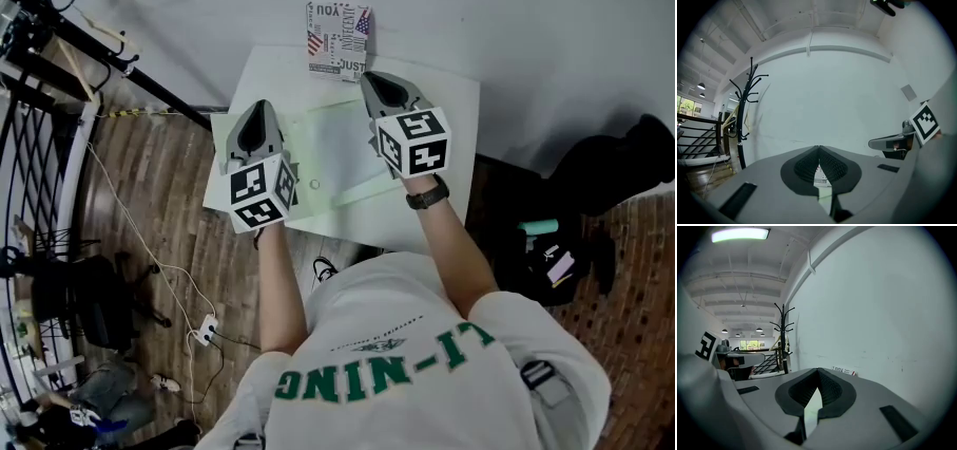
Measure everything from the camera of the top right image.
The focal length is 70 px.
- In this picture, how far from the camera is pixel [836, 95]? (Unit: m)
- 0.554m
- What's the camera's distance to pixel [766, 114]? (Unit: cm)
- 58.3cm
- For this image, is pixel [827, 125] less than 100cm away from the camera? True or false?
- true
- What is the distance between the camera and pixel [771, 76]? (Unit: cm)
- 68.5cm
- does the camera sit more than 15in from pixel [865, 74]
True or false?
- true
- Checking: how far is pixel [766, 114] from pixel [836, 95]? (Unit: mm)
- 711mm
